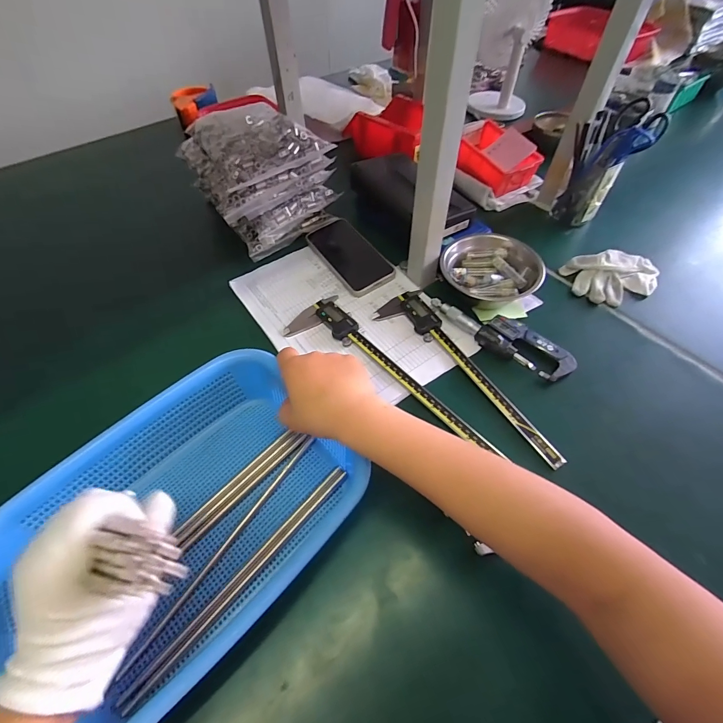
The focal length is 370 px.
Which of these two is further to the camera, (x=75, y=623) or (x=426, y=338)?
(x=426, y=338)

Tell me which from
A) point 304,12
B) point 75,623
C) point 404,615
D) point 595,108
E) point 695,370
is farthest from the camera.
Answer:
point 304,12

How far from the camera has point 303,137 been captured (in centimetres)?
50.6

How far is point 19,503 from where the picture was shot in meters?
0.293

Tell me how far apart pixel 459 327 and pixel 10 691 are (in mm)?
469

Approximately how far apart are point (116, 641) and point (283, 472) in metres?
0.184

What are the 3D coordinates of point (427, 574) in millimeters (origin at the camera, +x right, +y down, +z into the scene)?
(58, 187, 325)

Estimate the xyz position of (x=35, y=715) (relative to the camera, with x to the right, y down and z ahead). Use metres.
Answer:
(-0.170, 0.184, 0.192)

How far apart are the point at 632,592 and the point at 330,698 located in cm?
23.4

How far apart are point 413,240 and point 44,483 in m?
0.450

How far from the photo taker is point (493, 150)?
642 mm

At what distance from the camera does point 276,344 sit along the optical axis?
18.86 inches

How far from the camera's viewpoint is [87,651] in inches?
8.13

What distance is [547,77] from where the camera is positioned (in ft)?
3.570

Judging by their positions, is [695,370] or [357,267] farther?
[357,267]

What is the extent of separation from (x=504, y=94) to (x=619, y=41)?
413 mm

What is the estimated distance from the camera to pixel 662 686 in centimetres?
18.9

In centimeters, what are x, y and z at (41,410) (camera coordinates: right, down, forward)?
(-43.6, 6.7, 50.4)

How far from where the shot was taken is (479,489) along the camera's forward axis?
25.8cm

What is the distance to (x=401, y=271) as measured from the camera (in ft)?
1.769

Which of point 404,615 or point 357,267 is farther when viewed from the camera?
point 357,267

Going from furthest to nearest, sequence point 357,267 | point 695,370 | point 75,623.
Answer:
point 357,267, point 695,370, point 75,623

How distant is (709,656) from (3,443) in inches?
26.78
